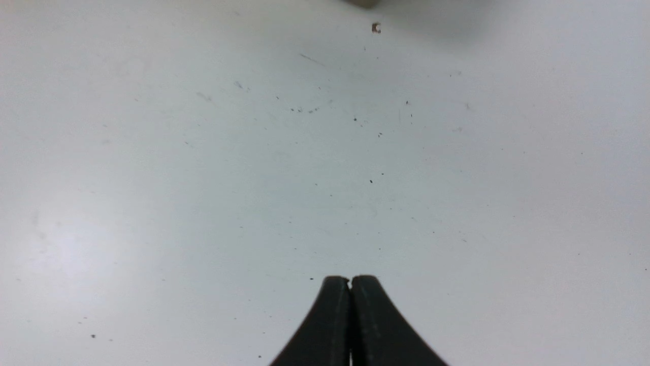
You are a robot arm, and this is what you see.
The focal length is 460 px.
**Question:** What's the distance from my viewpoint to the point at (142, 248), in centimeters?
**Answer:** 34.2 cm

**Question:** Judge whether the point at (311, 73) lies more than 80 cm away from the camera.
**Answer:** No

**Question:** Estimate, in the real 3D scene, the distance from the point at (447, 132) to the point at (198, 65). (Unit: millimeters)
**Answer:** 213 mm

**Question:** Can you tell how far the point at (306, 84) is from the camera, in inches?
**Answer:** 15.2 in

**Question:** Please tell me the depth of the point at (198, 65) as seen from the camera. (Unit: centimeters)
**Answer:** 38.4 cm

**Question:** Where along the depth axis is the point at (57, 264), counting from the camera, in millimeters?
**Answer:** 336 mm

